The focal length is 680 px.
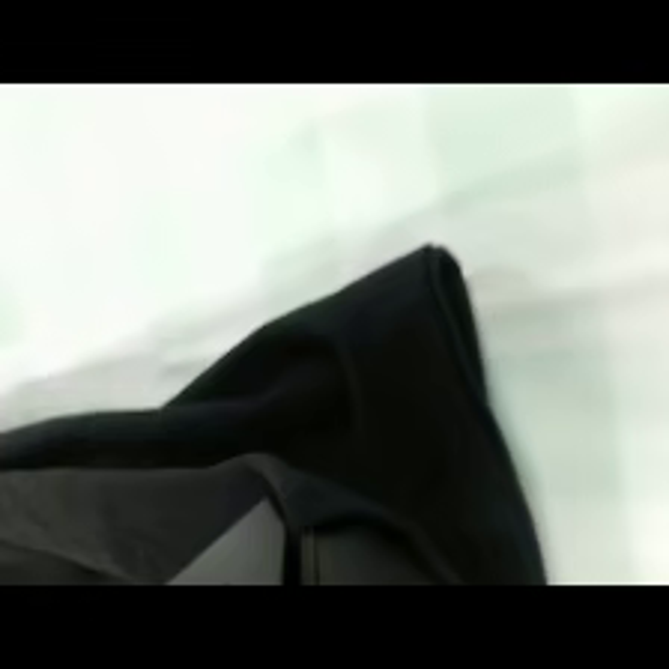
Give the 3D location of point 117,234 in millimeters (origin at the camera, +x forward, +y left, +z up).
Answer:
(317, 80, 64)

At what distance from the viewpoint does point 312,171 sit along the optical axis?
0.228m

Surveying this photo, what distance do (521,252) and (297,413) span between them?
9.2 centimetres

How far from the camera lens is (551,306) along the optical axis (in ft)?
0.594

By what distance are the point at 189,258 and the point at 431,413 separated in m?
0.129

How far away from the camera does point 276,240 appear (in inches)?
9.73

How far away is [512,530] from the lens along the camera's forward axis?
0.198 meters

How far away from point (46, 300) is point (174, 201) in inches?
5.25

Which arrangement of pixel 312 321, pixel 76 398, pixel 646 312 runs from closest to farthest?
pixel 646 312 < pixel 312 321 < pixel 76 398

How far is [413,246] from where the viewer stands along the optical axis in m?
0.208

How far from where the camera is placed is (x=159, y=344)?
31.2 centimetres

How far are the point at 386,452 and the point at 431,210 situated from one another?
7.6 centimetres

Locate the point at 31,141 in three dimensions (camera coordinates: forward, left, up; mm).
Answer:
(352, 133, 118)

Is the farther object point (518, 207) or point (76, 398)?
point (76, 398)

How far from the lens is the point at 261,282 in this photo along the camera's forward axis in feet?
0.843

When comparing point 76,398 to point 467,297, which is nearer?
point 467,297

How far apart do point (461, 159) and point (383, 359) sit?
0.063 metres

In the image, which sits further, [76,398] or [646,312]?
[76,398]

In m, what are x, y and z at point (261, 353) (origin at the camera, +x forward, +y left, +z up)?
(0.244, 0.010, 0.006)

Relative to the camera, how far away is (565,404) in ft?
0.604

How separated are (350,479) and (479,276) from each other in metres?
0.079

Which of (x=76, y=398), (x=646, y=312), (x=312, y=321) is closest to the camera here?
(x=646, y=312)

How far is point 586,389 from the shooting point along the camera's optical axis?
17.9 centimetres
